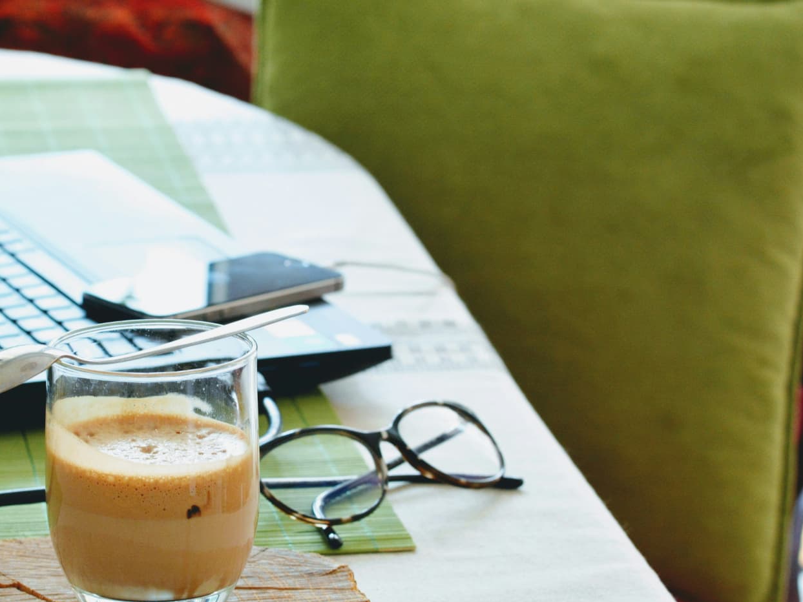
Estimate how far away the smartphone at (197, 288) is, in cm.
123.4
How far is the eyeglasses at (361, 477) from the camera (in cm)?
112.1
